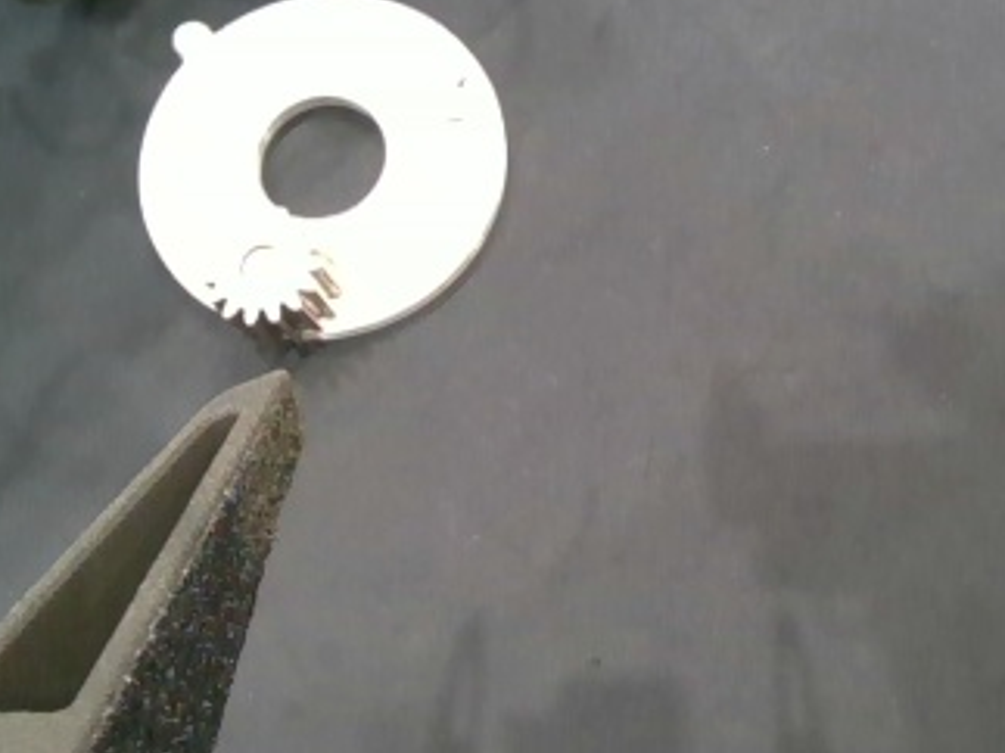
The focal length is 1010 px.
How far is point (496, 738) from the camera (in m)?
0.34
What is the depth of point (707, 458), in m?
0.35
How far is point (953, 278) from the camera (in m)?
0.36
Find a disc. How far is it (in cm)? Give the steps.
Position in the image: (325, 169)
Opposite edges: (154, 112), (495, 209)
Size in pixels = sqrt((495 - 154)^2 + (209 - 112)^2) = 355 px
True size: about 13.7 cm
Depth = focal length * true size / size in pixels = 1010 * 13.7 / 355 = 39.0 cm
